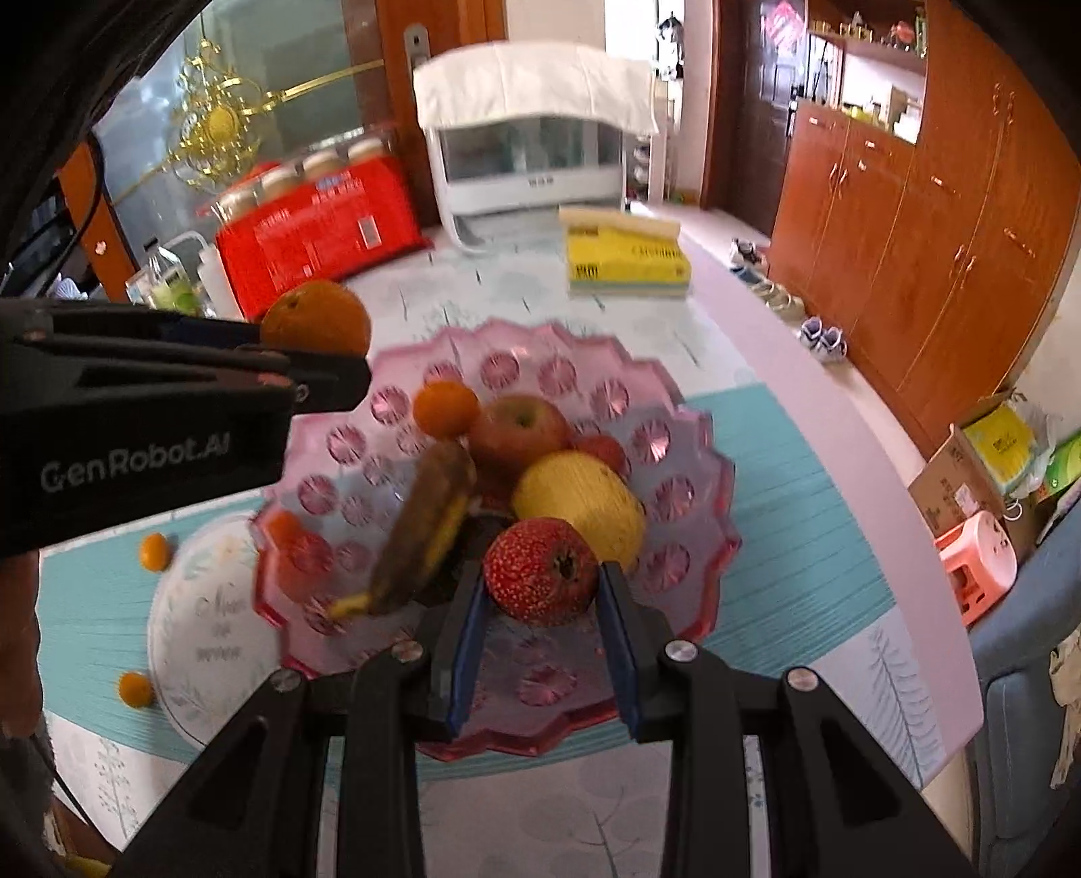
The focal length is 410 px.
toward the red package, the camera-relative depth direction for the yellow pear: farther
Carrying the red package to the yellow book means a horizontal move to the right in the frame.
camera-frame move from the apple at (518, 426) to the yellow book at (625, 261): 4.0 in right, 7.6 in up and 5.9 in forward
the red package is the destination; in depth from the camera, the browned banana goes farther
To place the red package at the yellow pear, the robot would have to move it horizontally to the right in the image.
